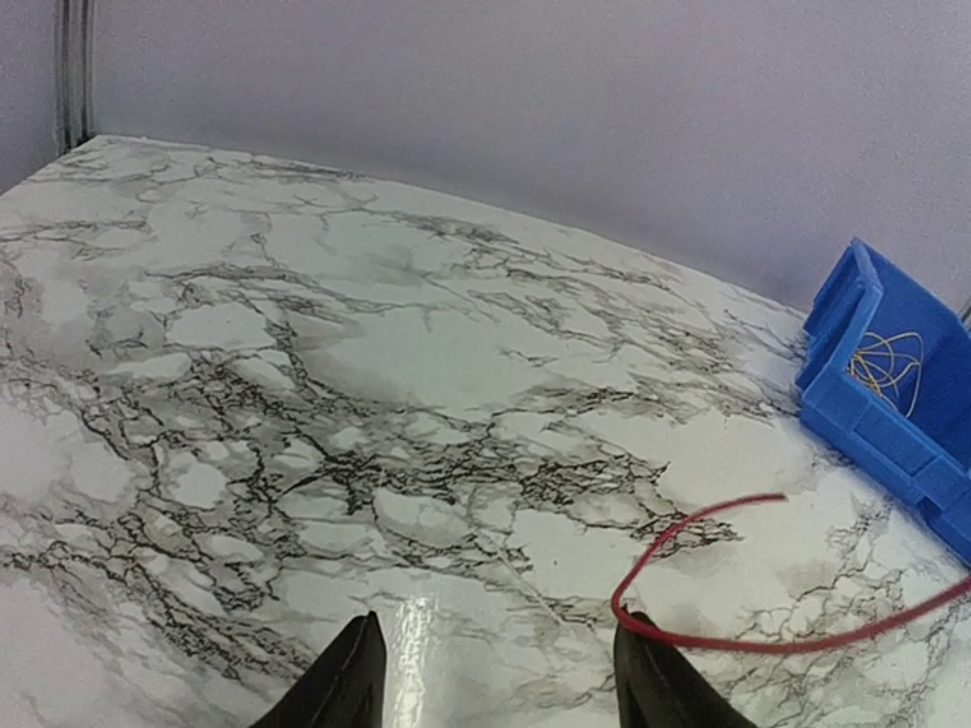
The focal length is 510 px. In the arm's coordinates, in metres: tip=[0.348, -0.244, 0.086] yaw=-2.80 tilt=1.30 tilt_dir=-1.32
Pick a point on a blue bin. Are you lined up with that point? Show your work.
Blue bin: pixel (918, 454)
Going straight down, the gripper lands at: (427, 710)
Offset right in the image ≈ 0.318 m
Offset up in the image ≈ 0.130 m
Image right, in the arm's axes = (cos(yaw), sin(yaw)) = (cos(-2.80), sin(-2.80)) = (-0.942, -0.335)
Image up, in the arm's axes = (-sin(yaw), cos(yaw)) = (0.335, -0.942)
Move = offset right × image right + offset up × image up = 0.318 × (-0.942, -0.335) + 0.130 × (0.335, -0.942) = (-0.256, -0.229) m
Goal = tip + move = (0.348, -0.244) + (-0.256, -0.229) = (0.092, -0.473) m
Length of the move = √((-0.256)² + (-0.229)²) = 0.343 m
Lined up (within 0.02 m)? 0.343 ≥ 0.02, so no
